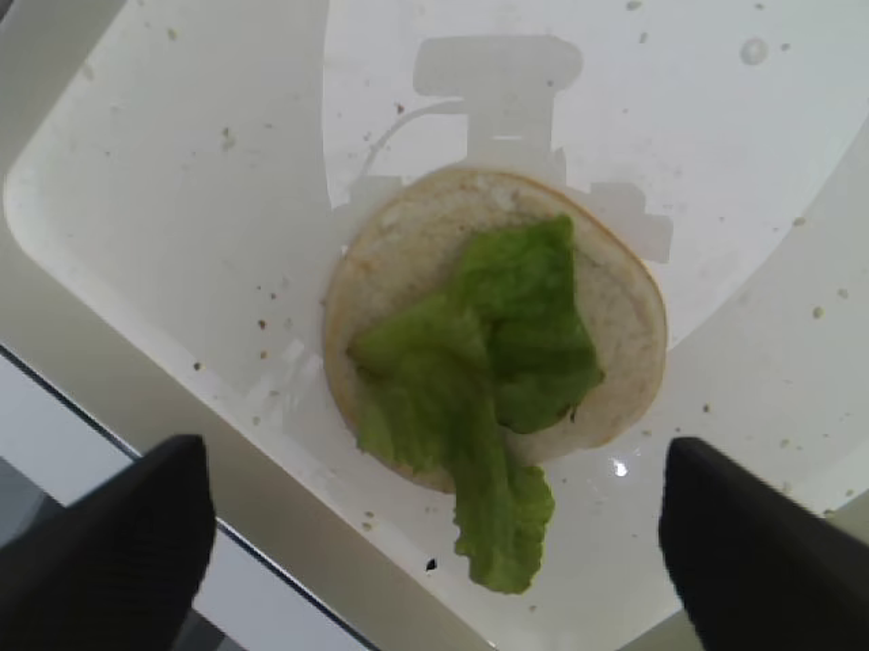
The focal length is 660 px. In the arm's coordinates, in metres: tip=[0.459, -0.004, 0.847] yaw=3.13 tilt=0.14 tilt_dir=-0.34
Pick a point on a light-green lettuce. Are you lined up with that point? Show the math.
Light-green lettuce: pixel (474, 353)
Spot straight below the gripper: (458, 389)
Offset right in the image ≈ 0.004 m
Offset up in the image ≈ 0.010 m
Image right, in the arm's axes = (cos(yaw), sin(yaw)) = (cos(3.13), sin(3.13)) = (-1.000, 0.012)
Image up, in the arm's axes = (-sin(yaw), cos(yaw)) = (-0.012, -1.000)
Move = offset right × image right + offset up × image up = 0.004 × (-1.000, 0.012) + 0.010 × (-0.012, -1.000) = (-0.004, -0.010) m
Target = tip + move = (0.459, -0.004) + (-0.004, -0.010) = (0.455, -0.014) m
Distance to move = √((-0.004)² + (-0.010)²) = 0.011 m
Lined up (within 0.02 m)? 0.011 < 0.02, so yes
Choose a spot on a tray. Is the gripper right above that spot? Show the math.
Tray: pixel (192, 176)
Spot straight below the gripper: (458, 389)
Offset right in the image ≈ -0.076 m
Offset up in the image ≈ 0.044 m
Image right, in the arm's axes = (cos(yaw), sin(yaw)) = (cos(3.13), sin(3.13)) = (-1.000, 0.012)
Image up, in the arm's axes = (-sin(yaw), cos(yaw)) = (-0.012, -1.000)
Move = offset right × image right + offset up × image up = -0.076 × (-1.000, 0.012) + 0.044 × (-0.012, -1.000) = (0.075, -0.045) m
Target = tip + move = (0.459, -0.004) + (0.075, -0.045) = (0.534, -0.049) m
Distance to move = √(0.075² + (-0.045)²) = 0.087 m
Lined up (within 0.02 m)? 0.087 ≥ 0.02, so no
